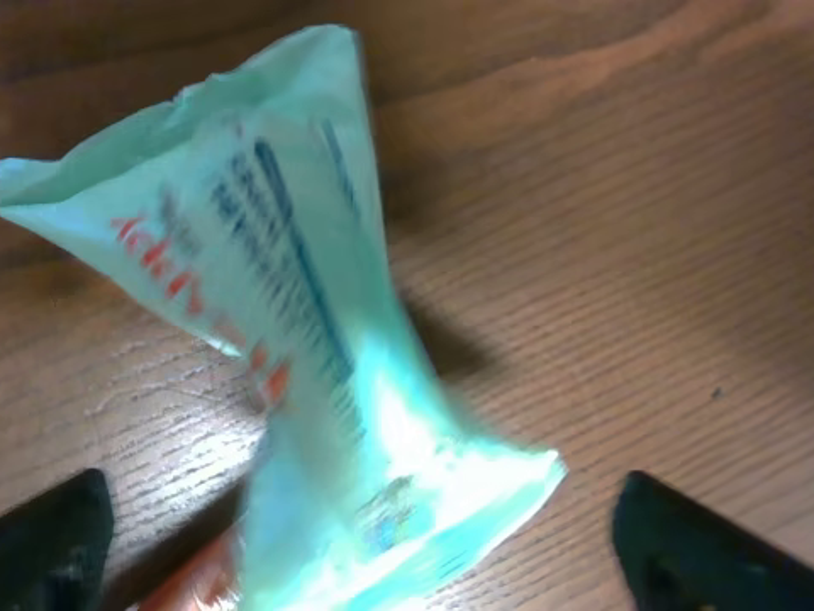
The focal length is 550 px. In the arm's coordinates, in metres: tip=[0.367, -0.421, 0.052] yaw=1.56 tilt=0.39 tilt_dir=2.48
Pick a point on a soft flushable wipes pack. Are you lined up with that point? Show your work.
Soft flushable wipes pack: pixel (212, 201)
Going straight down, the gripper lands at: (305, 401)
Gap right in the picture ≈ -0.023 m
Gap up in the picture ≈ 0.051 m
Picture right, in the arm's axes = (cos(yaw), sin(yaw)) = (cos(1.56), sin(1.56)) = (0.011, 1.000)
Picture up, in the arm's axes = (-sin(yaw), cos(yaw)) = (-1.000, 0.011)
Move = gap right × picture right + gap up × picture up = -0.023 × (0.011, 1.000) + 0.051 × (-1.000, 0.011) = (-0.051, -0.022) m
New position = tip + move = (0.367, -0.421) + (-0.051, -0.022) = (0.316, -0.443) m
Distance to move = √((-0.051)² + (-0.022)²) = 0.056 m
Lined up (within 0.02 m)? 0.056 ≥ 0.02, so no
